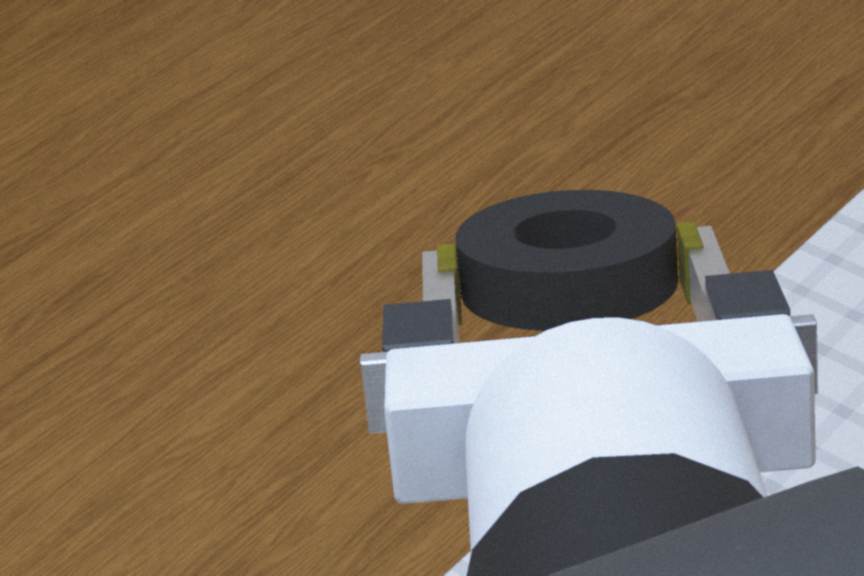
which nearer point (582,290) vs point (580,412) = Point (580,412)
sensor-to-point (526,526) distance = 39.3 cm
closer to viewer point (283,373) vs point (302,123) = Point (283,373)
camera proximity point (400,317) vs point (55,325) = Point (400,317)
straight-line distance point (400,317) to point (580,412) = 12.0 cm
